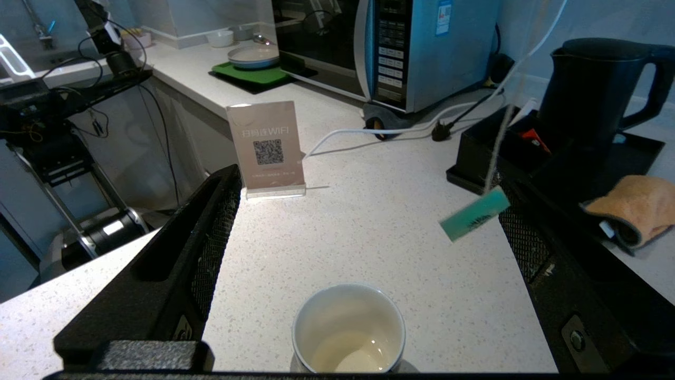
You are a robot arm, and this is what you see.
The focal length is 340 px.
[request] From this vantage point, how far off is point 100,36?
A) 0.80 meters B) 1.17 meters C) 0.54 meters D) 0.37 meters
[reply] B) 1.17 meters
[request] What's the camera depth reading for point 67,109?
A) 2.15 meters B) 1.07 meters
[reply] B) 1.07 meters
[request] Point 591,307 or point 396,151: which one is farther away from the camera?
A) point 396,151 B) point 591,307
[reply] A) point 396,151
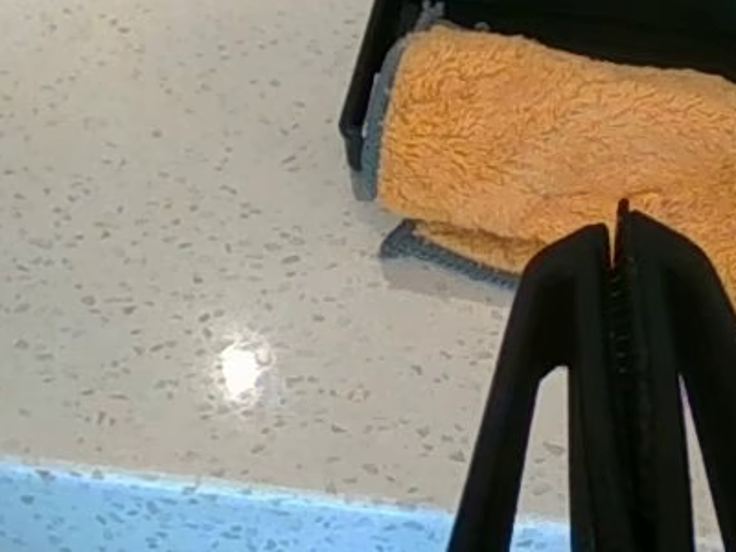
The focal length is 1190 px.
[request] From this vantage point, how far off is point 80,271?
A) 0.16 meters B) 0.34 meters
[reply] B) 0.34 meters
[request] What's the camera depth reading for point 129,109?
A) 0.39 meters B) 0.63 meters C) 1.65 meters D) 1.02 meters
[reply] A) 0.39 meters
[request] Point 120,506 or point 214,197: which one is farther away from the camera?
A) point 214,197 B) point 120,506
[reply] A) point 214,197
